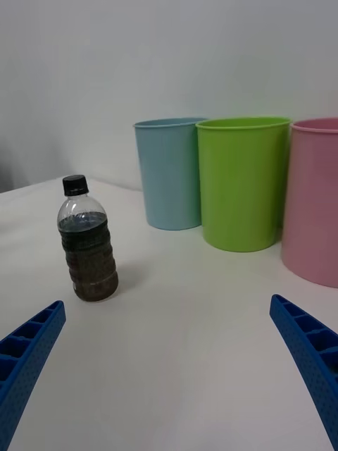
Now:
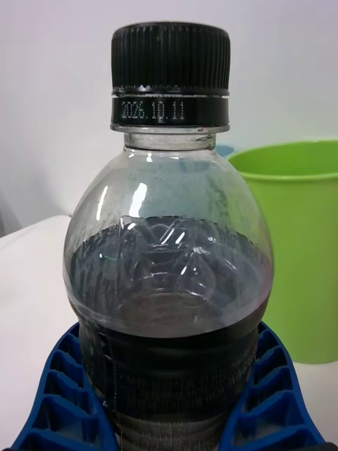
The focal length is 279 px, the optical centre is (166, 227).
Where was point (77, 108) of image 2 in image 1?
[98, 82]
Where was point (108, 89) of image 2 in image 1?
[125, 69]
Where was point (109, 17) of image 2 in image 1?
[131, 14]
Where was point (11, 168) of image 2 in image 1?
[30, 130]
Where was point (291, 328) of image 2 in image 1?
[230, 225]
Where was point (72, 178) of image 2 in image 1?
[86, 140]
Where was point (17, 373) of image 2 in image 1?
[52, 252]
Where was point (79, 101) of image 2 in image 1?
[101, 75]
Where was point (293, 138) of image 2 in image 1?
[248, 113]
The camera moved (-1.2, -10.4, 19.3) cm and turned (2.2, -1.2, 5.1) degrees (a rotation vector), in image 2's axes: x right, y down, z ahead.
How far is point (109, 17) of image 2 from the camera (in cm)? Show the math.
In image 1: (131, 14)
Lens distortion: too large to triangulate
Depth by eye ~ 48.6 cm
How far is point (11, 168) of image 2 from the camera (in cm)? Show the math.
In image 1: (30, 130)
Lens distortion: small
Without the rotation = (30, 130) rotated by (-2.2, 1.2, -5.1) degrees = (31, 155)
Disparity in x = 31 - 11 = 20 px
Pixels from centre = 31 - 166 = -135 px
Depth = (focal length * move right - pixels from centre * move ahead) / disparity = (279 * (-1.2) - (-135) * 19.3) / 20 = (-334.8 - (-2605.5)) / 20 = 2270.7 / 20 = 113.5 cm
